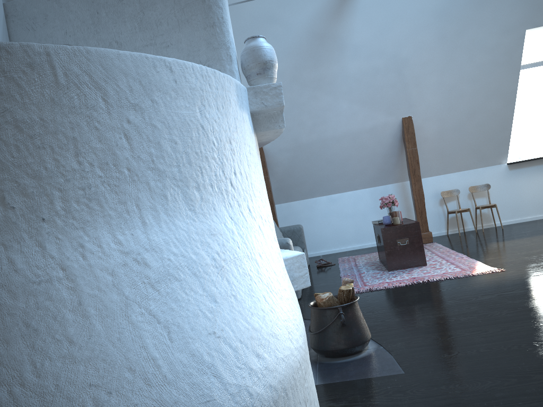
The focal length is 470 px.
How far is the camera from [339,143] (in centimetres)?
706

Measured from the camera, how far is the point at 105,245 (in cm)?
147

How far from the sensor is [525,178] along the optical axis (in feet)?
24.1

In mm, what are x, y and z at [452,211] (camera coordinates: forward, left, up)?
(7144, -2751, -125)

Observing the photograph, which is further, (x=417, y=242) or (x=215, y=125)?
(x=417, y=242)

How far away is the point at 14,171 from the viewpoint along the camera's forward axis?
1.40 meters

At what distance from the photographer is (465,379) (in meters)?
2.20

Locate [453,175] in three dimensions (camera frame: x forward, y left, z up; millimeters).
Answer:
(7480, -2889, 443)

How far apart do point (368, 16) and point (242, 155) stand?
4.42 metres

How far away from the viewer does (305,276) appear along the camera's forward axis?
275 centimetres

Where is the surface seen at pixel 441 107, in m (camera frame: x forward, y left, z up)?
(6.70, -2.42, 1.37)

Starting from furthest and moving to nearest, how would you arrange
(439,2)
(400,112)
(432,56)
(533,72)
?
1. (533,72)
2. (400,112)
3. (432,56)
4. (439,2)

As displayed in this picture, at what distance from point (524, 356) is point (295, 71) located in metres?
4.78

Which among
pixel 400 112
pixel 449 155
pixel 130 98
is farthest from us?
pixel 449 155

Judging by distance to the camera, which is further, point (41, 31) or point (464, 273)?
point (464, 273)

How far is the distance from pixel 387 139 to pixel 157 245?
596 centimetres

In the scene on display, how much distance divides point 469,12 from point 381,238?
9.97 ft

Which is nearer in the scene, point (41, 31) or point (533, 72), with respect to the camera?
point (41, 31)

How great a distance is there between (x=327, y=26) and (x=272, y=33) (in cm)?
70

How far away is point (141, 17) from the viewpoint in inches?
97.5

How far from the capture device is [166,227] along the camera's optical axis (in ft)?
5.36

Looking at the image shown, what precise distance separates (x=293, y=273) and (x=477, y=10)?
4815 millimetres

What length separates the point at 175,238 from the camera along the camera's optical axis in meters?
1.63
